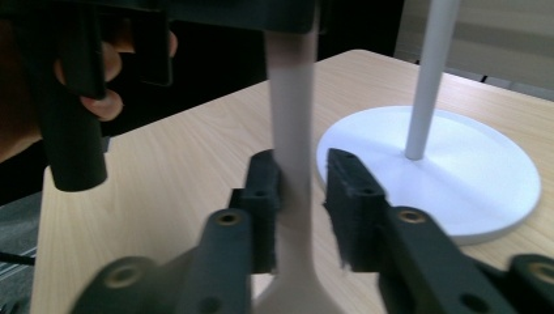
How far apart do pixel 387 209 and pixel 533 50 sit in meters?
1.678

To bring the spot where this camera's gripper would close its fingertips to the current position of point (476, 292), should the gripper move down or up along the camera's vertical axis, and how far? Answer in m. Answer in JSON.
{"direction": "down", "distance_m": 0.016}

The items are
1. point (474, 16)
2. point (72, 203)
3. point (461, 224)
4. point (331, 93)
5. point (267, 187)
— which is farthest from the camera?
point (474, 16)

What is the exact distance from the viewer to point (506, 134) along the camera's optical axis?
32.9 centimetres

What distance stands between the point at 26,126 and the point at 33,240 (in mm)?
1407

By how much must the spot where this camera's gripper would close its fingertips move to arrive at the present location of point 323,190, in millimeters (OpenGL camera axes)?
(39, -28, -178)

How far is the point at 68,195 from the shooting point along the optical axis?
1.112 ft

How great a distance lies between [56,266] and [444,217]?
1.135 feet

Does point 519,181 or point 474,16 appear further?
point 474,16

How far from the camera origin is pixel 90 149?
172 mm

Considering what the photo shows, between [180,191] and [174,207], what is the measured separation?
0.078 ft

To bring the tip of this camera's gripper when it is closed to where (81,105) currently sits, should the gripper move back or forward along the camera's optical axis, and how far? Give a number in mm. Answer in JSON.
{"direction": "forward", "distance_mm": 50}

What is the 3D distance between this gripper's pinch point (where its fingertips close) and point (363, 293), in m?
0.143

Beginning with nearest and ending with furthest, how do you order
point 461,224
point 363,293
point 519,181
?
point 363,293
point 461,224
point 519,181

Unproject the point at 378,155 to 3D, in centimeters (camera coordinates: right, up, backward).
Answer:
(11.1, 0.2, -31.0)

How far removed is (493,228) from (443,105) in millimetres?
223

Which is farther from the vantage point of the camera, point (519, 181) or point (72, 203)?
point (72, 203)

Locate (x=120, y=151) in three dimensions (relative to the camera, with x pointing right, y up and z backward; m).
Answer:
(-0.223, 0.008, -0.405)

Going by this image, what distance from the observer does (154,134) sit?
431 millimetres

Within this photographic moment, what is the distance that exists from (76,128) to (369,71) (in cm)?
47.0

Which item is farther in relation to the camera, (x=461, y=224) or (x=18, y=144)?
(x=461, y=224)

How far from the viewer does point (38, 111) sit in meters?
0.158

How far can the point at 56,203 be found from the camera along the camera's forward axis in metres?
0.330

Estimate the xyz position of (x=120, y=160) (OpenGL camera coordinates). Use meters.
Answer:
(-0.213, -0.005, -0.387)

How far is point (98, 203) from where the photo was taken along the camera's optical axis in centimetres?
32.1

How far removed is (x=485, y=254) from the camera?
0.716 ft

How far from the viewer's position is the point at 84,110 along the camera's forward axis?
0.164 m
